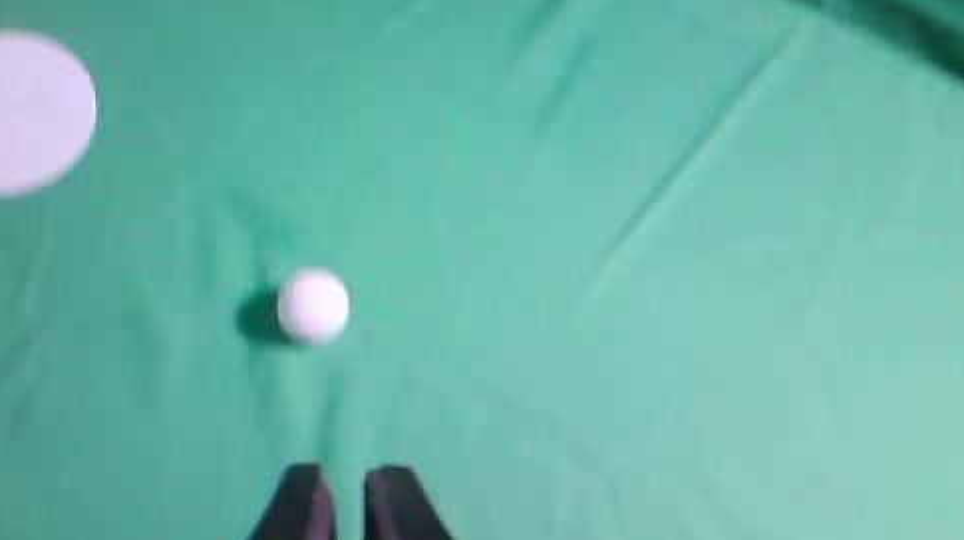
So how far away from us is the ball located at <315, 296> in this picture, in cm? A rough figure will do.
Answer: Looks like 54 centimetres.
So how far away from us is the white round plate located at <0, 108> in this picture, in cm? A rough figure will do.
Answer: Looks like 65 centimetres.
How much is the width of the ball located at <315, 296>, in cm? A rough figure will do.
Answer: 4 centimetres
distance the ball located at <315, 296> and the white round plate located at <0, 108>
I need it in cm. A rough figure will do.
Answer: I get 27 centimetres.
